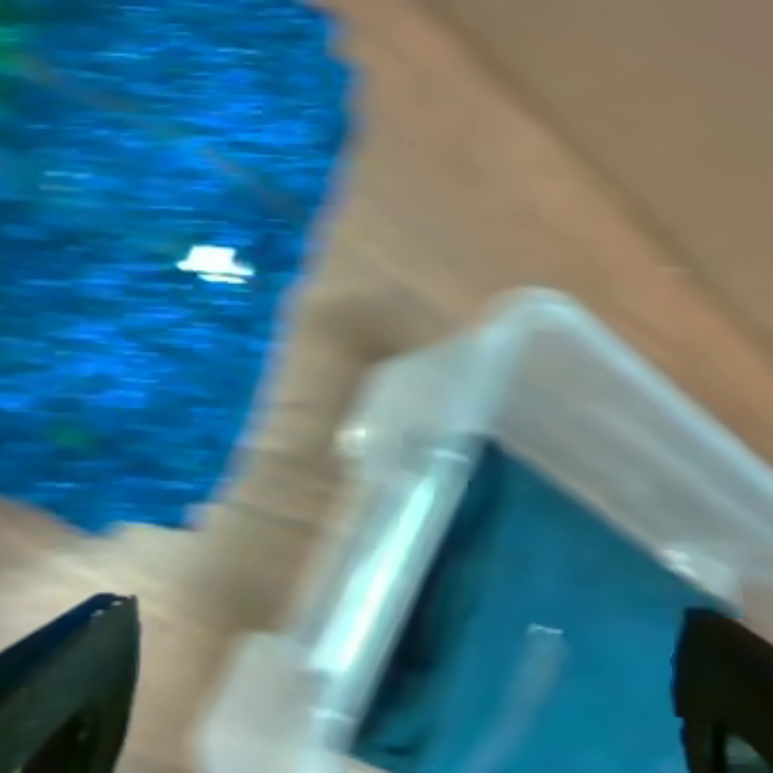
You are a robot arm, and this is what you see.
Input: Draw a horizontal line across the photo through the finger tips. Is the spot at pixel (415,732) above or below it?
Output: below
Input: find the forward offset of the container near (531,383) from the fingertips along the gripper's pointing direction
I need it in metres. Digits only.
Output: 0.263
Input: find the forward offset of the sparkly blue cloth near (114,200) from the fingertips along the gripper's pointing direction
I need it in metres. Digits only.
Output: 0.239
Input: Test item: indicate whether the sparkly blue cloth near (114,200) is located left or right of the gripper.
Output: left
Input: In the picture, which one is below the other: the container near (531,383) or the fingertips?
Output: the fingertips
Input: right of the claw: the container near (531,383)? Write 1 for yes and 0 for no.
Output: 1
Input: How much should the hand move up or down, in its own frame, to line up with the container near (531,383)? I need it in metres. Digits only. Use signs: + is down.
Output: 0.088
